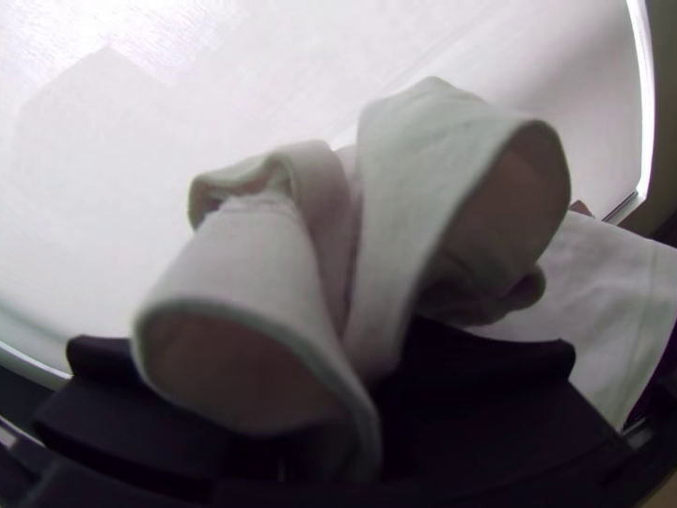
- At what distance from the camera does the spot at 100,263 appear?
A) 97 cm
B) 207 cm
C) 45 cm
D) 444 cm
- C)
- Depth reading at the spot at 396,42?
A) 28 cm
B) 42 cm
- A)
- Which is more close to camera, the spot at 313,51 or the spot at 212,152?
A) the spot at 313,51
B) the spot at 212,152
- A)
- For the spot at 374,82 and the spot at 586,149, whose distance to the camera is larger?
A) the spot at 586,149
B) the spot at 374,82
- A)
- What's the distance to the spot at 590,140 from the camera position?
A) 40 cm
B) 18 cm
C) 59 cm
D) 27 cm
- A)
